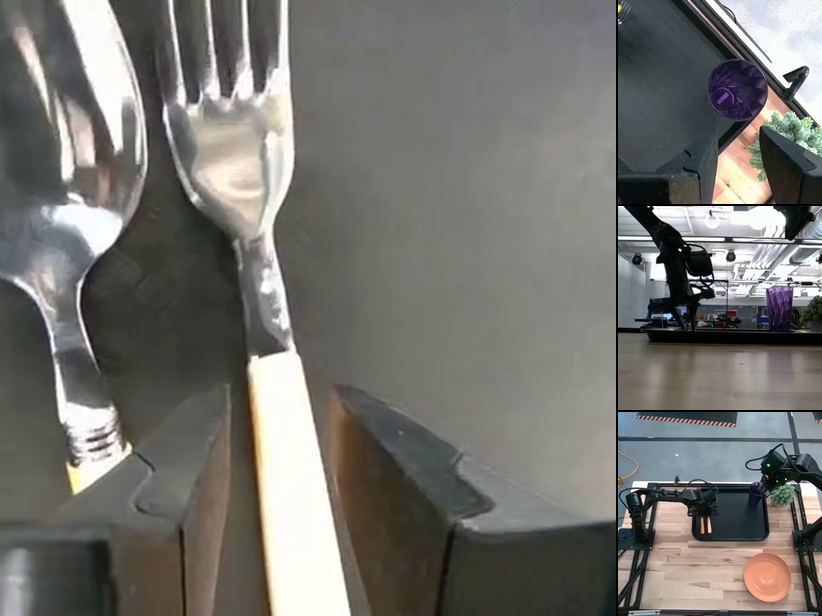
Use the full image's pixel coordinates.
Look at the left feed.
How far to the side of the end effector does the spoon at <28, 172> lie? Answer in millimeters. 46 millimeters to the left
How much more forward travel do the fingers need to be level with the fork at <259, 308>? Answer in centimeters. 1.3 centimeters
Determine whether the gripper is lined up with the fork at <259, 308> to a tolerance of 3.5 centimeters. yes
